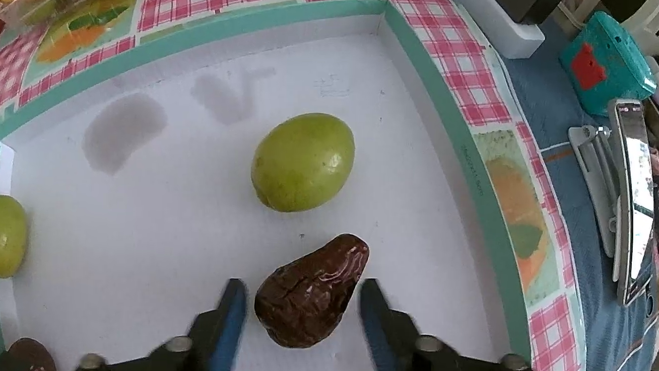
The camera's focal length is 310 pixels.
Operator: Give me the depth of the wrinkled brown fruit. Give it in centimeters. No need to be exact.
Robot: approx. 11 centimetres
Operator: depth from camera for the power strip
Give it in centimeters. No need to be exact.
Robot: approx. 18 centimetres
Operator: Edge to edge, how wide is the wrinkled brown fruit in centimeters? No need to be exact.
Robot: approx. 3 centimetres
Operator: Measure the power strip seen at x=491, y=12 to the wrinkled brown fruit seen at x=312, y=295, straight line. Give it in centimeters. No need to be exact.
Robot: approx. 26 centimetres
